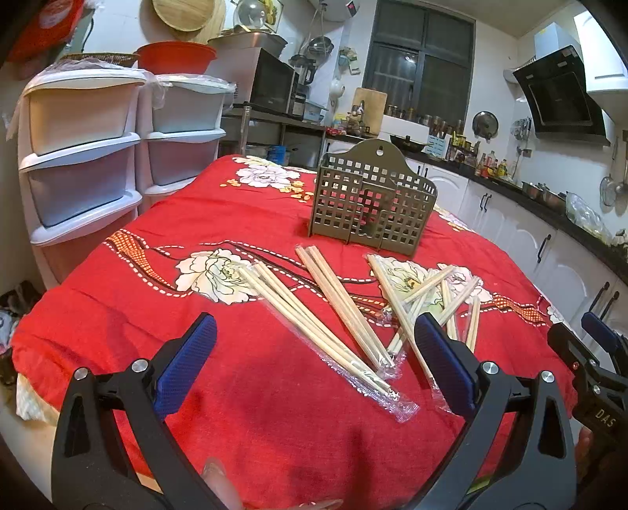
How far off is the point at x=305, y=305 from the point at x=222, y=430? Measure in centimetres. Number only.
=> 13.9
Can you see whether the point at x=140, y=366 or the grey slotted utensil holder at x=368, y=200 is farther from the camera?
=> grey slotted utensil holder at x=368, y=200
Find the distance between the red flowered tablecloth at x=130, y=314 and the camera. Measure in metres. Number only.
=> 0.162
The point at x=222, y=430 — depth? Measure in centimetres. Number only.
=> 10.4
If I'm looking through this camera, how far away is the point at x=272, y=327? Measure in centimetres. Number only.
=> 19.2
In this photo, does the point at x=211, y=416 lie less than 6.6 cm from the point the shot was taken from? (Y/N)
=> N
